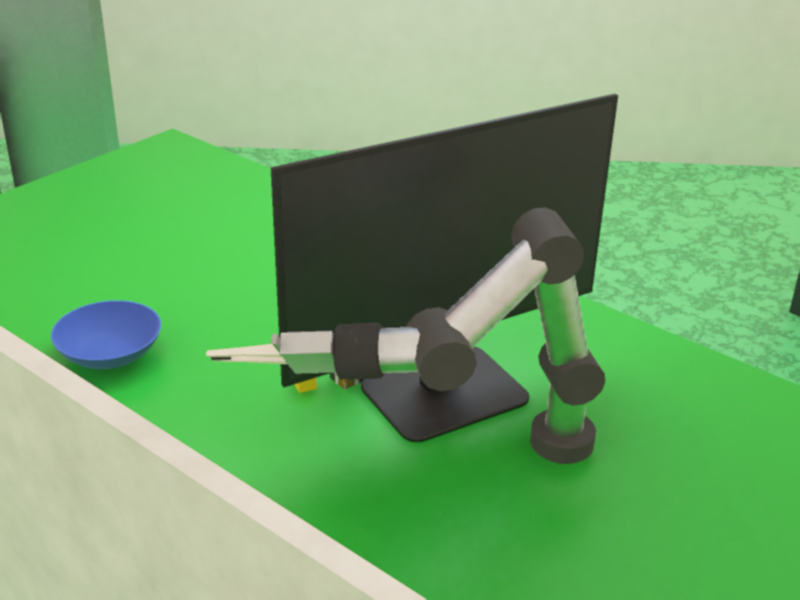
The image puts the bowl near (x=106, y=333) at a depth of one hundred seventy-seven centimetres.
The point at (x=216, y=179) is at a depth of two hundred twenty-seven centimetres.
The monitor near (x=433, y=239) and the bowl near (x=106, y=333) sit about sixty-one centimetres from each other.
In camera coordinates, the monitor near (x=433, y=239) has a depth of one hundred forty-nine centimetres.
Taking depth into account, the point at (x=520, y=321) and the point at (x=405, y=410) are thirty-three centimetres apart.
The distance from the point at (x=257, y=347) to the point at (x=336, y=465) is twenty-eight centimetres.
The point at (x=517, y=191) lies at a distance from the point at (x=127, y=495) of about eighty-six centimetres.
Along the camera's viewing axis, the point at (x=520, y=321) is one hundred eighty-three centimetres out.
